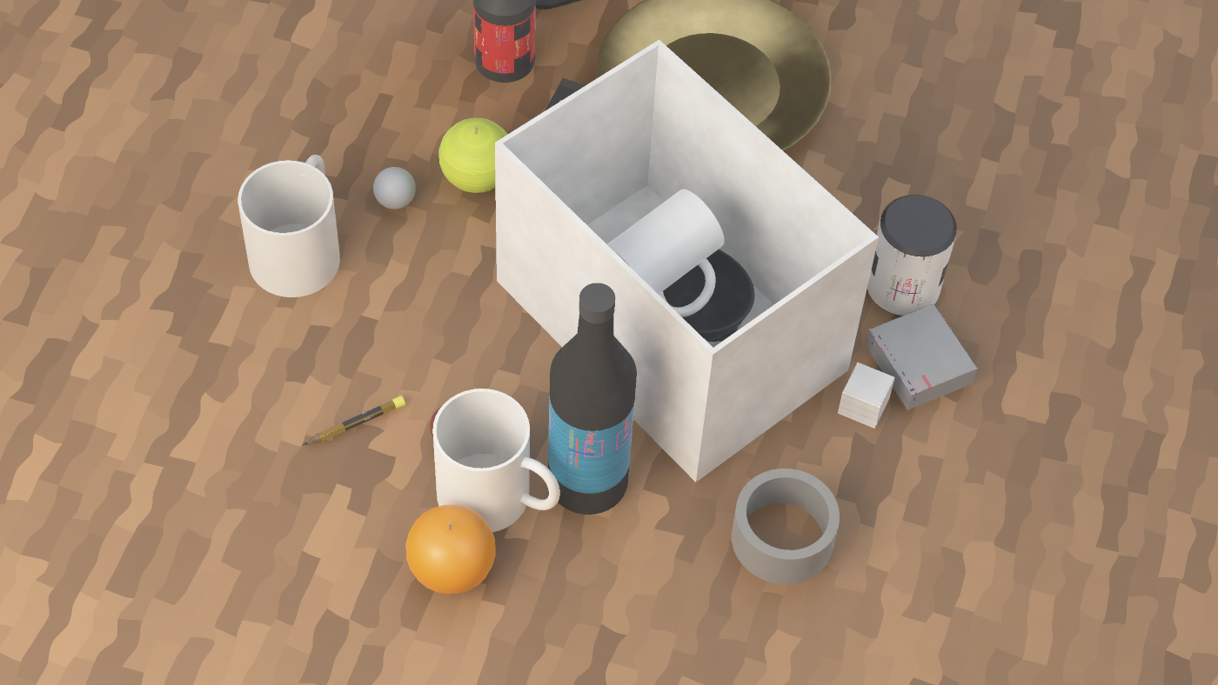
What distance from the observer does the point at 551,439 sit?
2.008 m

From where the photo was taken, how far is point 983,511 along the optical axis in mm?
2090

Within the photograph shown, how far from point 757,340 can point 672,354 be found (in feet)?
0.257

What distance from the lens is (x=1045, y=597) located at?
204.2cm

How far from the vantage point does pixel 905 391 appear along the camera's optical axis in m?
2.138

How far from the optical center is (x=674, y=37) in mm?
2398

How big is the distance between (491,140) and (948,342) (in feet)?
1.635

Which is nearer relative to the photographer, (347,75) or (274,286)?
(274,286)

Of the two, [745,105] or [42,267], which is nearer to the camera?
[42,267]

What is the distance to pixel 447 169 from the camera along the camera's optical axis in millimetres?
2240

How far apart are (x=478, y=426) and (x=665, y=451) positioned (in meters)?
0.185

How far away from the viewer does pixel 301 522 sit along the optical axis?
205.9 centimetres

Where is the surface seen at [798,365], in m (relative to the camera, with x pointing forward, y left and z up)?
(2.071, -0.177, -0.022)

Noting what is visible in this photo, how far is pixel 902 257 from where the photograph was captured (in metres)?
2.130

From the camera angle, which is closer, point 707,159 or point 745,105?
point 707,159

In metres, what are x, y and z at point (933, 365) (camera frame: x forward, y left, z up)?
(2.145, -0.314, -0.022)

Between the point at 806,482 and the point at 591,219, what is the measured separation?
0.385m
